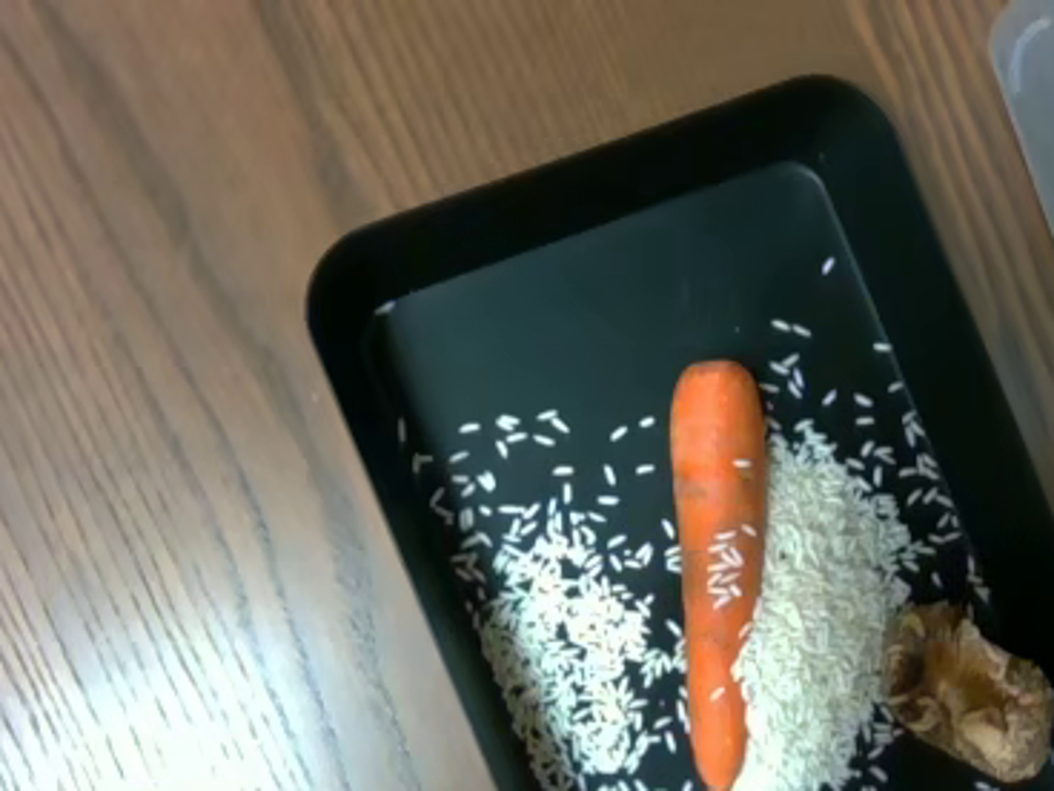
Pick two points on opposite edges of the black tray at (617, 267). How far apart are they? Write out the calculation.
Real size ≈ 19.6 cm
Edge pixels: (460, 688), (1026, 461)
Apparent size = √((1026 - 460)² + (688 - 461)²) = 610 px
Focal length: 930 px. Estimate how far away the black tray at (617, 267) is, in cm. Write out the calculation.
Depth = focal length · real size / apparent size = 930 · 19.6 / 610 = 29.9 cm
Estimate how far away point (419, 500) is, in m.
0.30
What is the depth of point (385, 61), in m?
0.31
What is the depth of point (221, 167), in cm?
30.0
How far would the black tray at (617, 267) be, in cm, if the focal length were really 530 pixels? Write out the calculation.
Depth = focal length · real size / apparent size = 530 · 19.6 / 610 = 17.0 cm
